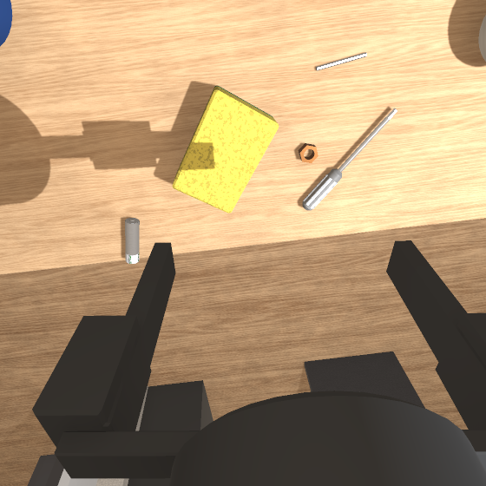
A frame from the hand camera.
sideways move to the spot at pixel (456, 82): 6.8 in to the right
required lateral move for the screwdriver at (337, 174): Right
lateral correction for the nut: 1.9 in to the right
gripper lateral delta to the driver bit at (341, 62): 2.6 in to the right
left/right shift for the sponge: 1.4 in to the left
the screwdriver at (337, 174) offset from fingertips along pointing direction: 6.9 in
the battery distance (gripper tips): 9.0 in
